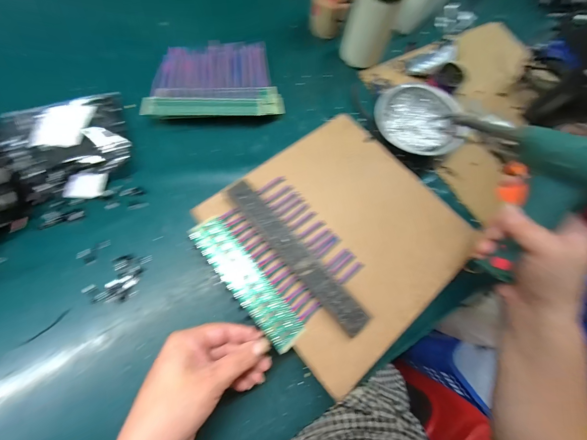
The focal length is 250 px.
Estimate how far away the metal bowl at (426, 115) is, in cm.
39.6
